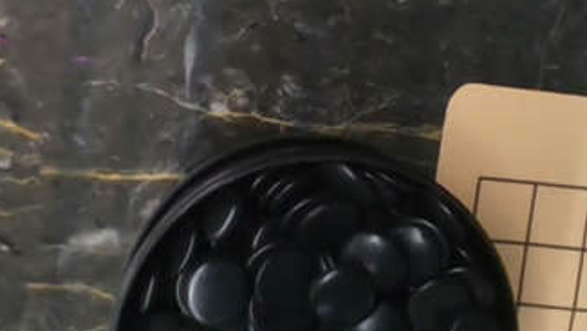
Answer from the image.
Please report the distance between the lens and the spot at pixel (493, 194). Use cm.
30.8
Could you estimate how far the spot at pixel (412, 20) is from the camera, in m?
0.295
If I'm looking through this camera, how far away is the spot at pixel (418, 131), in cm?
30.1
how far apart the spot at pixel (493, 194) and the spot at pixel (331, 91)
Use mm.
74
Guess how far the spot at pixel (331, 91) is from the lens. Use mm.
295
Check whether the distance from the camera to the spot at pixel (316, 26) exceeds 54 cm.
no
